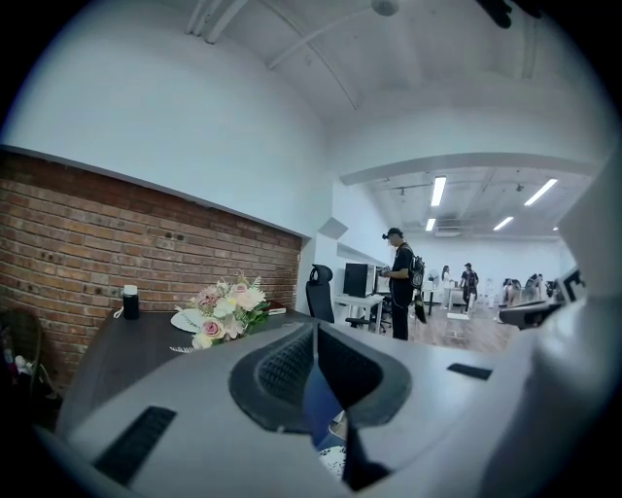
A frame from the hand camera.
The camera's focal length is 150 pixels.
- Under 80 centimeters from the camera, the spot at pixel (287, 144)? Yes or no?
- No.
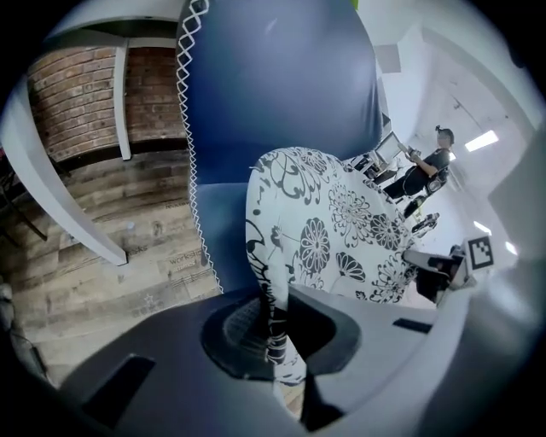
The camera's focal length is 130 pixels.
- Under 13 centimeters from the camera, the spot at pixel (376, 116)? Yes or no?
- No.
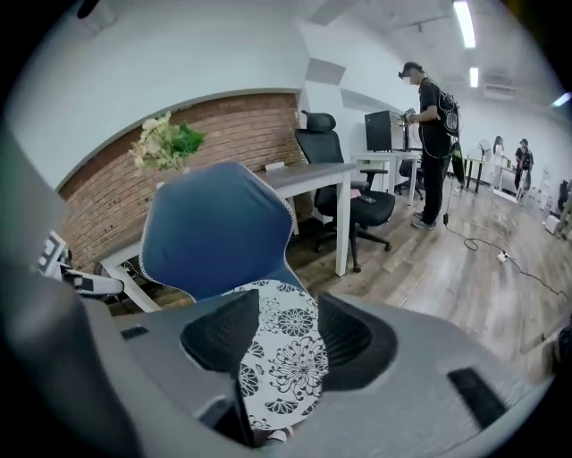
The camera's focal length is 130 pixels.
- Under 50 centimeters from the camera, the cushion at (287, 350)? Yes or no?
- Yes.
